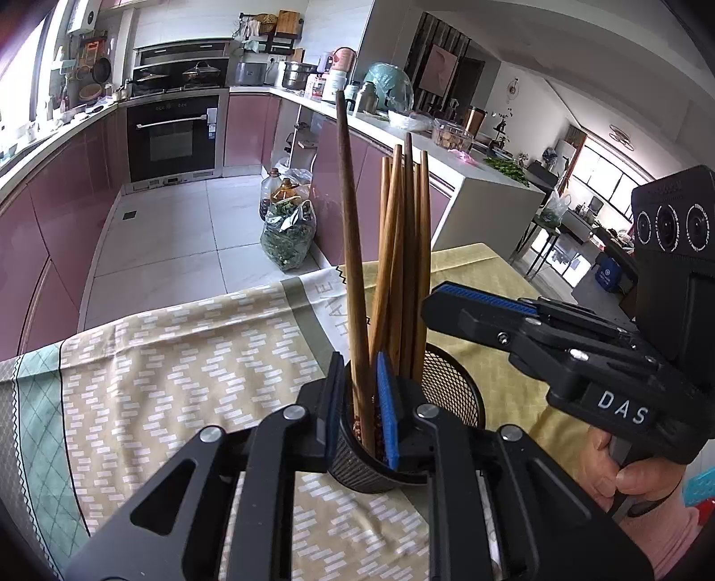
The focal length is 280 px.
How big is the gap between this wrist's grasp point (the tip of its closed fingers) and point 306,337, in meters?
0.15

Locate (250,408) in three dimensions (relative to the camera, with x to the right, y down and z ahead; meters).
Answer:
(-0.091, 0.099, 0.199)

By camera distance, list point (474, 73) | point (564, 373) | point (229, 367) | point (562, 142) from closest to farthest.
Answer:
1. point (564, 373)
2. point (229, 367)
3. point (474, 73)
4. point (562, 142)

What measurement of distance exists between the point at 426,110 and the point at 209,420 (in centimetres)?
384.2

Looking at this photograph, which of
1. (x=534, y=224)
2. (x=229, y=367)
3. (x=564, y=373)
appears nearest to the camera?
(x=564, y=373)

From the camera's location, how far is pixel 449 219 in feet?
2.24

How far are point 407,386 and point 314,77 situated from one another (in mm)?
1974

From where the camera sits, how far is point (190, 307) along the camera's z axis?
237mm

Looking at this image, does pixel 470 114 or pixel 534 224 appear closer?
pixel 470 114

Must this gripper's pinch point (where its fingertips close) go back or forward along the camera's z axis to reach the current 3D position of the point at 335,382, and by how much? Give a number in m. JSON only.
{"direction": "back", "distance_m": 0.033}

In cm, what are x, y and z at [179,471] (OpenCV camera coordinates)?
(-4.9, 4.9, 5.0)

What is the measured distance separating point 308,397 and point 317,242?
1379mm

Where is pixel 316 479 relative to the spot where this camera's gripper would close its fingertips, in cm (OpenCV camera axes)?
(-3.3, 11.1, 4.2)

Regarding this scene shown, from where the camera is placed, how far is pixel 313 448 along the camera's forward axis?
68mm

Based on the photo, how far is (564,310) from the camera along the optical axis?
0.12 meters

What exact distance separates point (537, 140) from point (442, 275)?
6.20 metres

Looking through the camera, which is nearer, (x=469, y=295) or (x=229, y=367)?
(x=469, y=295)

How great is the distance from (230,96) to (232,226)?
1085mm

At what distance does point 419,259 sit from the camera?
0.494ft

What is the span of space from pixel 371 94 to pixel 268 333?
125.8 centimetres

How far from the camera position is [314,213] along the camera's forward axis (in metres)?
1.31

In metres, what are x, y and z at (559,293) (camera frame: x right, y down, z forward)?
(2.307, 0.052, 2.586)

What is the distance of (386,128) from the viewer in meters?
0.85

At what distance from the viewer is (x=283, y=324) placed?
0.27m

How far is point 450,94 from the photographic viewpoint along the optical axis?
3.02 metres

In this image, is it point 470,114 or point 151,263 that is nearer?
point 470,114

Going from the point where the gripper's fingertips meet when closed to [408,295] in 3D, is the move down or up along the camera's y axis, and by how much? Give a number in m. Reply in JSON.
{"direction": "up", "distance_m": 0.031}
